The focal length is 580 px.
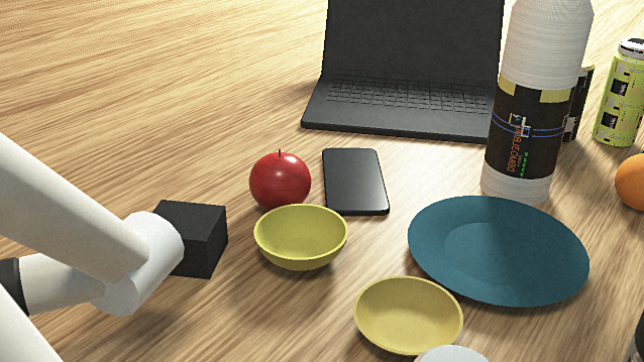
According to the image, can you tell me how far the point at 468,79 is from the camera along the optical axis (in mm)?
1011

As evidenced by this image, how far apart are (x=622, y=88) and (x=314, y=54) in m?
0.587

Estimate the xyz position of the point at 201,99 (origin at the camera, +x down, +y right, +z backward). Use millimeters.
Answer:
(-134, -197, -957)

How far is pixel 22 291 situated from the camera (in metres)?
0.400

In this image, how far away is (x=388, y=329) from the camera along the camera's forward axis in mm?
520

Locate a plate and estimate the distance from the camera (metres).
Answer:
(498, 251), 0.617 metres

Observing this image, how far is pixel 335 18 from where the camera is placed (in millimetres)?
1042

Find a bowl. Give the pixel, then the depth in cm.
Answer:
(407, 315), 53.5 cm

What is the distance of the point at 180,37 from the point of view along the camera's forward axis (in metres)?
1.226

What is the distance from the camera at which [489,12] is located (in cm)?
100.9

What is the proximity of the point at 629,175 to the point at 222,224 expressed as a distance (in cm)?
48.0

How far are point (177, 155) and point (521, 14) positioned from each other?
0.475 metres

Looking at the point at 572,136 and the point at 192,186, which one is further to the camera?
the point at 572,136

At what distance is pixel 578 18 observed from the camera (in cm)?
58.0

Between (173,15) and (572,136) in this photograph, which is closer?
(572,136)

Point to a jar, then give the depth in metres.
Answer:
(626,92), 0.790 metres

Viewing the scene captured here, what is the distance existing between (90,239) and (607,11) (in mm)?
1579

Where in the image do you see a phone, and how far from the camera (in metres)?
(354, 183), 0.726 metres

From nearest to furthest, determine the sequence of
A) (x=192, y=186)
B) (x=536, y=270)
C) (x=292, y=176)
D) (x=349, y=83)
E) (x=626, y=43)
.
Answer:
(x=536, y=270), (x=292, y=176), (x=192, y=186), (x=626, y=43), (x=349, y=83)

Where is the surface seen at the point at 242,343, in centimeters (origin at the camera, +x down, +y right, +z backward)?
(14.2, -6.9, -51.1)

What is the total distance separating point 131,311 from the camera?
425 millimetres
